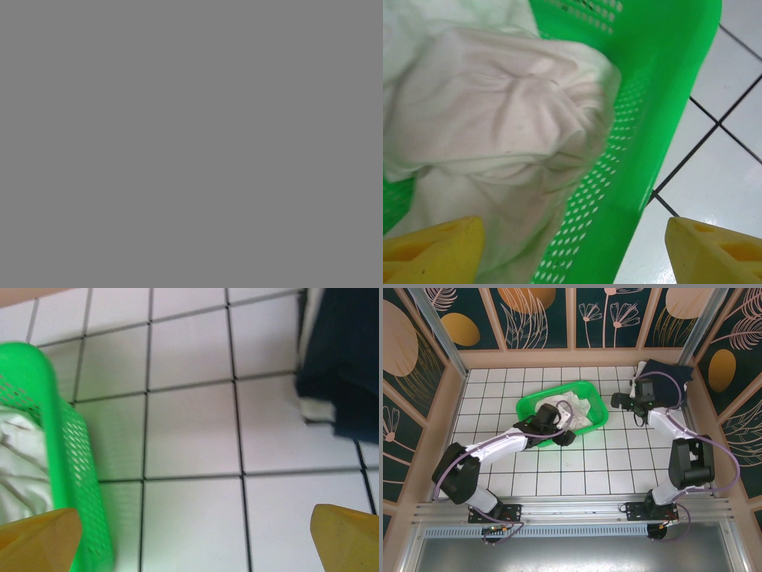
Query: Find the distance between the cream t-shirt at (501, 118) and the camera. (in inches)
Result: 6.1 in or so.
Query: Which is the closer of the two, the surface at (663, 220) or the basket wall at (650, 118)?
Result: It's the basket wall at (650, 118).
Query: Work out how far the surface at (513, 140) is from the camera's viewpoint. (in inches)
Result: Estimated at 6.0 in.
Query: How far does the surface at (449, 100) lie from the point of view of this shot? (in inches)
Result: Roughly 6.1 in.
Query: Which object has the greater depth, the surface at (484, 166) or the surface at (435, 260)?
Result: The surface at (484, 166) is the more distant one.
Query: is the surface at (480, 81) behind the surface at (620, 257) depth-wise
(Y/N)
Result: Y.
Query: The surface at (620, 257) and the surface at (484, 166): distance? (in inches)
Result: I'd say 4.0 in.
